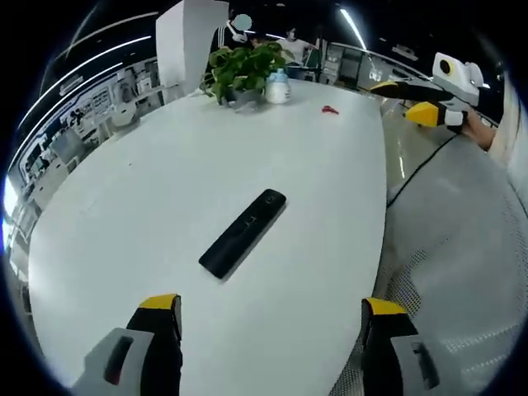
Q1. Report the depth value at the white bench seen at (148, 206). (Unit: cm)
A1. 25.4 centimetres

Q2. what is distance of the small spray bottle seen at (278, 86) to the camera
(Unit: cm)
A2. 53.5 centimetres

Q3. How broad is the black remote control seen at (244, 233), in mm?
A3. 38 millimetres

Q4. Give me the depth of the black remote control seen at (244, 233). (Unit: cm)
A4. 21.5 centimetres

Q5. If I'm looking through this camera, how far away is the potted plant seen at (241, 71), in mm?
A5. 471 millimetres

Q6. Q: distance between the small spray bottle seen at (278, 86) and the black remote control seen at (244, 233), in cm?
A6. 60.3 centimetres

